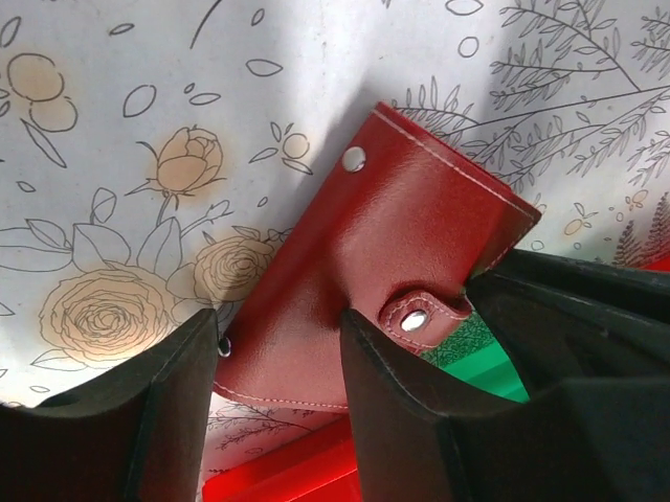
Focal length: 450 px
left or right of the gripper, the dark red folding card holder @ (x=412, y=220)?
right

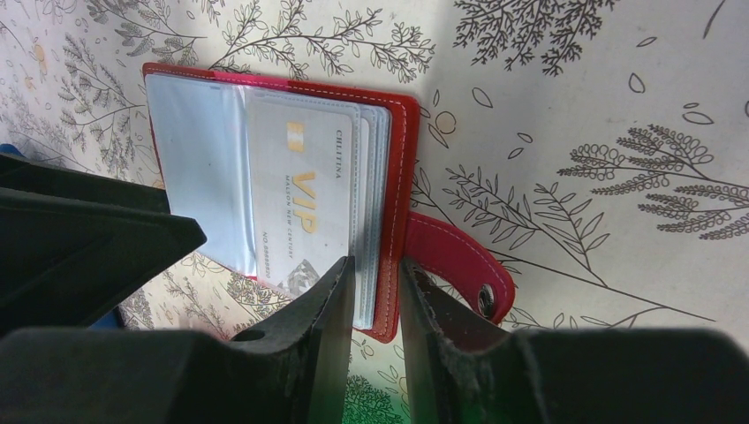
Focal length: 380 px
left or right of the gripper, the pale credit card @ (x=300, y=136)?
left

